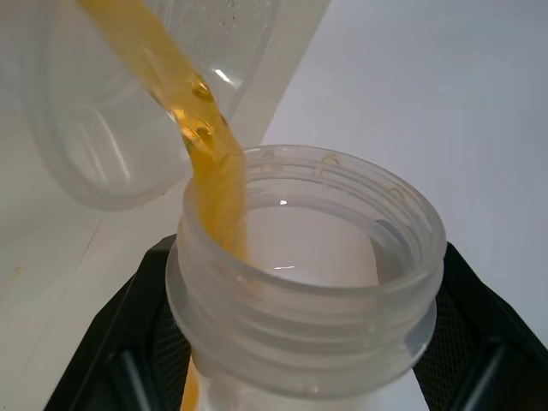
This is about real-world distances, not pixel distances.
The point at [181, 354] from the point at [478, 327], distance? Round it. roughly 6 centimeters
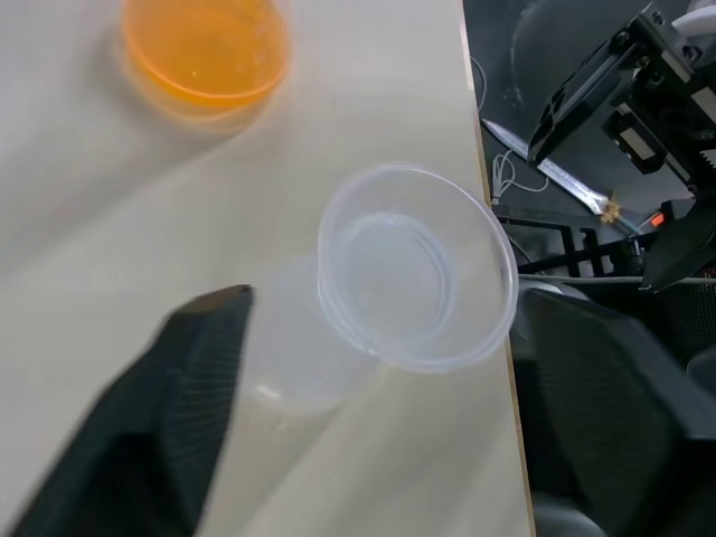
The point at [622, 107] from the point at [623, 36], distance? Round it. roughly 4 centimeters
